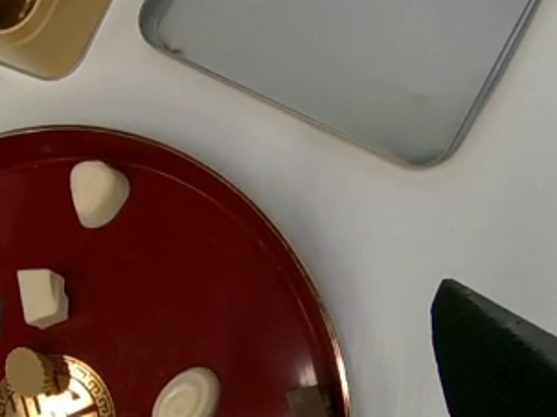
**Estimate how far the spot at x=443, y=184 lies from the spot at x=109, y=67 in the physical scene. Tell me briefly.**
About 7.5 inches.

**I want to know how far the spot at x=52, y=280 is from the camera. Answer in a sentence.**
It's 13.7 inches away.

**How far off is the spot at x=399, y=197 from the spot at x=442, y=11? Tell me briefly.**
roughly 4.0 inches

